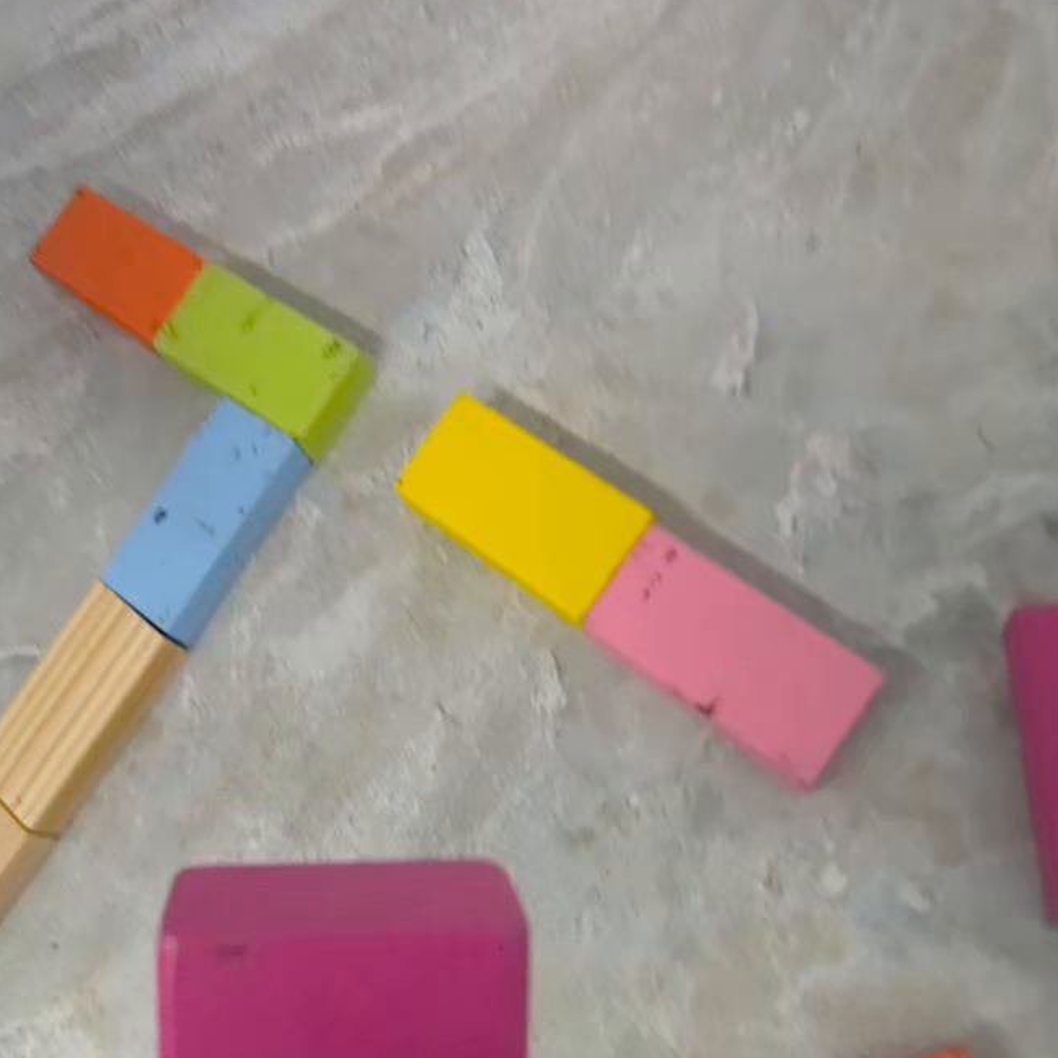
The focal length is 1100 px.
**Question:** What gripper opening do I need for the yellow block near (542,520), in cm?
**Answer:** Around 3.1 cm, I'd say.

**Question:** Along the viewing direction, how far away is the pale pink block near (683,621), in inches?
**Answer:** I'd estimate 10.0 in.

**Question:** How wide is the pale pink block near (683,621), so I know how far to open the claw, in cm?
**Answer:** I'd estimate 2.9 cm.

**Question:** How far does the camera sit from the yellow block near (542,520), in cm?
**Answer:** Close to 27.3 cm.

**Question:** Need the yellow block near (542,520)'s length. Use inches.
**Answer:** It measures roughly 2.4 in.

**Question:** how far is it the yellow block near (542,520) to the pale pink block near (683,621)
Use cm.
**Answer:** It comes to 4.2 cm.

